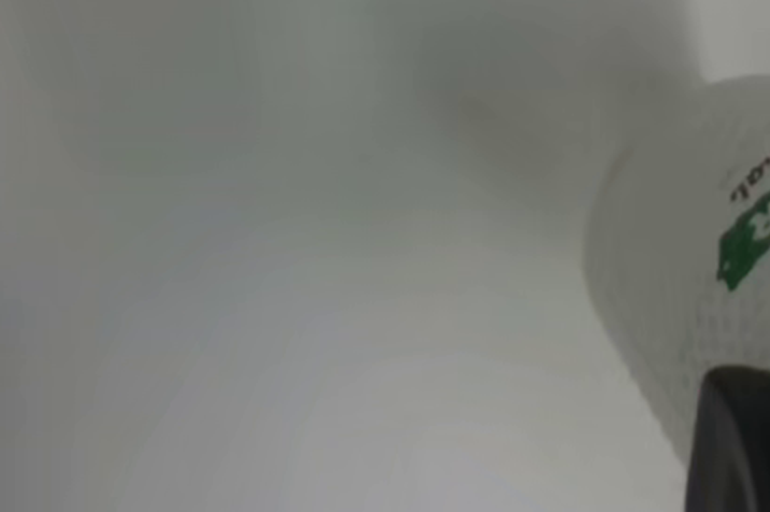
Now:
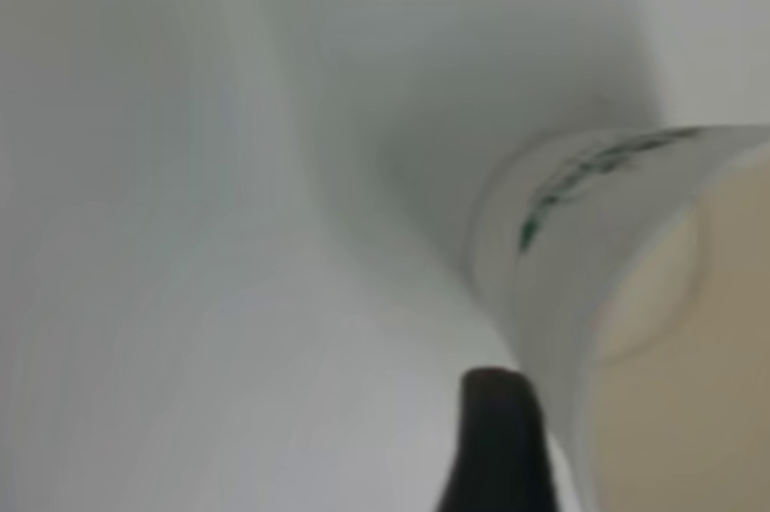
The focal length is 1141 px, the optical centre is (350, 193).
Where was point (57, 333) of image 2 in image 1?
[74, 326]
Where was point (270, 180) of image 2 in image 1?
[319, 158]
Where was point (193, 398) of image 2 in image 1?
[227, 403]
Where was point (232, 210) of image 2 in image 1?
[276, 191]
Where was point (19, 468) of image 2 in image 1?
[30, 476]
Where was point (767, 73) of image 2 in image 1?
out of view
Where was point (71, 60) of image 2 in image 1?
[96, 15]
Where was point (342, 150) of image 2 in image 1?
[403, 125]
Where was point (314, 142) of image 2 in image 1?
[372, 116]
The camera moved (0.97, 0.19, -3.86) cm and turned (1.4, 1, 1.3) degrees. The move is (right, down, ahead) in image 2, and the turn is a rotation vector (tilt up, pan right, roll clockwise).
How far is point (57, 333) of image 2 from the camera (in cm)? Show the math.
Same point in image 1: (74, 326)
Lens distortion: small
With the camera's turn undone = (74, 326) rotated by (-1.4, -1, -1.3) degrees = (55, 362)
Disparity in y = 362 - 333 = 29 px
Pixels from centre = 362 - 193 = 169 px
Depth = (focal length * move down - pixels from centre * move ahead) / disparity = (1141 * 0.19 - 169 * (-3.86)) / 29 = (216.79 - (-652.34)) / 29 = 869.13 / 29 = 30.0 cm
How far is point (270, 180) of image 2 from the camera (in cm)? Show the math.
Same point in image 1: (319, 158)
Lens distortion: small
With the camera's turn undone = (319, 158) rotated by (-1.4, -1, -1.3) degrees = (299, 187)
Disparity in x = 299 - 270 = 29 px
Pixels from centre = 299 - 350 = -51 px
Depth = (focal length * move right - pixels from centre * move ahead) / disparity = (1141 * 0.97 - (-51) * (-3.86)) / 29 = (1106.77 - 196.86) / 29 = 909.91 / 29 = 31.4 cm
